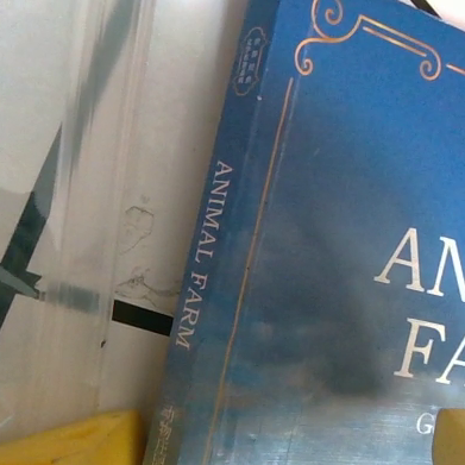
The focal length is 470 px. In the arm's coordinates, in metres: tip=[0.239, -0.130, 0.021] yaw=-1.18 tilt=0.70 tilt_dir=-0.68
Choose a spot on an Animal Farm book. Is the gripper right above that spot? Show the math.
Animal Farm book: at (401, 328)
Spot straight below the gripper: (286, 431)
Gap right in the picture ≈ 0.022 m
Gap up in the picture ≈ 0.019 m
Picture right, in the arm's axes = (cos(yaw), sin(yaw)) = (cos(-1.18), sin(-1.18)) = (0.381, -0.925)
Picture up, in the arm's axes = (-sin(yaw), cos(yaw)) = (0.925, 0.381)
Move = gap right × picture right + gap up × picture up = 0.022 × (0.381, -0.925) + 0.019 × (0.925, 0.381) = (0.026, -0.013) m
Goal = tip + move = (0.239, -0.130) + (0.026, -0.013) = (0.265, -0.143) m
Distance to move = √(0.026² + (-0.013)²) = 0.029 m
Lined up (within 0.02 m)? 0.029 ≥ 0.02, so no
